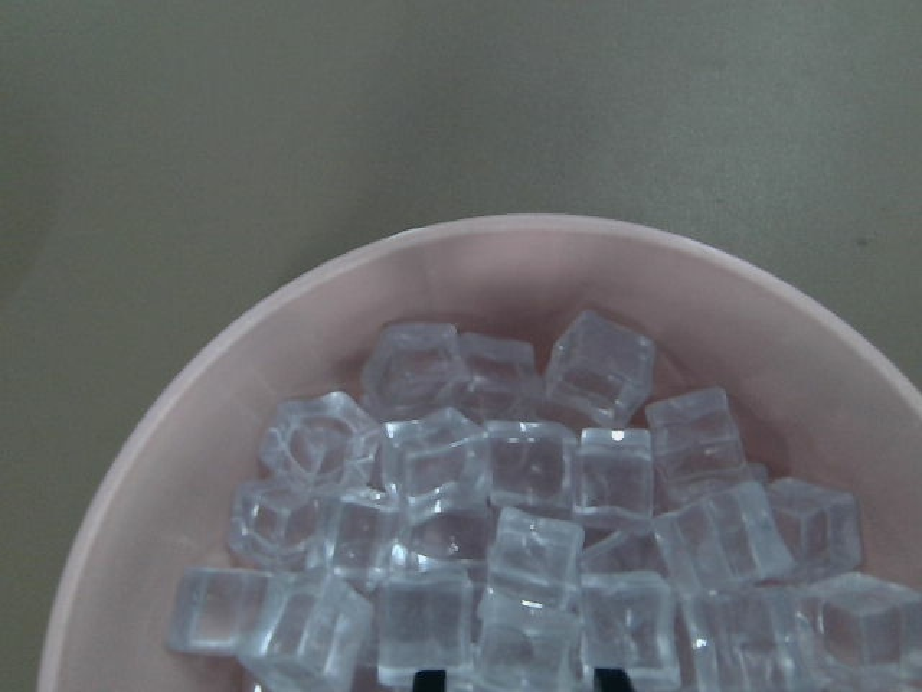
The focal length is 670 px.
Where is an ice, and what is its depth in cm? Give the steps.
Location: (219, 601)
Edges: (176, 602), (255, 619)
Span in the image = √((255 − 176)² + (619 − 602)²) = 81 px
True span ≈ 2.1 cm
Depth = focal length × true span ÷ span in the image = 670 × 2.1 ÷ 81 = 17.4 cm
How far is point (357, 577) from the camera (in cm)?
17.2
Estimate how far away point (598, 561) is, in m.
0.174
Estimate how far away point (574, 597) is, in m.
0.168
